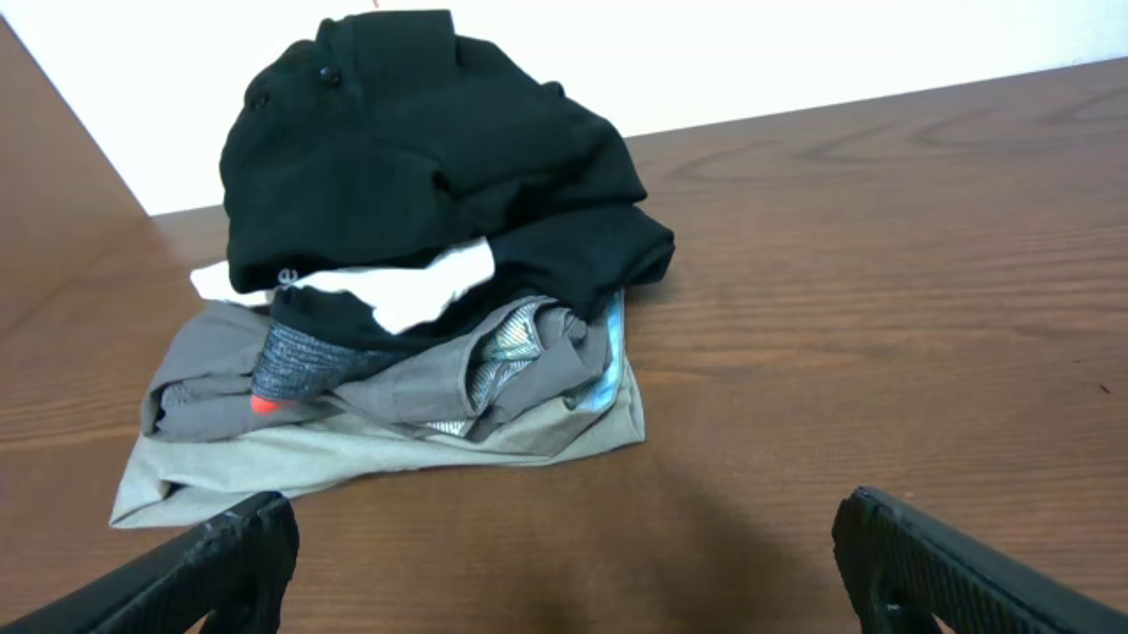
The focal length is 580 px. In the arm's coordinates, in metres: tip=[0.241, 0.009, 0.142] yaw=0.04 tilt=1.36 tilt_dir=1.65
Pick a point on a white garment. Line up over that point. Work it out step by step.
White garment: at (409, 296)
Where the gripper would land: below the image
Gap right in the image ≈ -0.077 m
Gap up in the image ≈ 0.147 m
Image right, in the arm's axes = (cos(yaw), sin(yaw)) = (cos(0.04), sin(0.04)) = (0.999, 0.040)
Image up, in the arm's axes = (-sin(yaw), cos(yaw)) = (-0.040, 0.999)
Move = gap right × image right + gap up × image up = -0.077 × (0.999, 0.040) + 0.147 × (-0.040, 0.999) = (-0.083, 0.144) m
Target = tip + move = (0.241, 0.009) + (-0.083, 0.144) = (0.158, 0.153) m
Length of the move = √((-0.083)² + 0.144²) = 0.166 m
Lined up to begin with (within 0.02 m)? 0.166 ≥ 0.02, so no
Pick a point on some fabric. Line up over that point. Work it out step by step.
Fabric: at (185, 481)
Where the gripper would land: below the image
Gap right in the image ≈ -0.218 m
Gap up in the image ≈ 0.121 m
Image right, in the arm's axes = (cos(yaw), sin(yaw)) = (cos(0.04), sin(0.04)) = (0.999, 0.040)
Image up, in the arm's axes = (-sin(yaw), cos(yaw)) = (-0.040, 0.999)
Move = gap right × image right + gap up × image up = -0.218 × (0.999, 0.040) + 0.121 × (-0.040, 0.999) = (-0.223, 0.112) m
Target = tip + move = (0.241, 0.009) + (-0.223, 0.112) = (0.018, 0.121) m
Length of the move = √((-0.223)² + 0.112²) = 0.250 m
Lined up to begin with (within 0.02 m)? 0.250 ≥ 0.02, so no
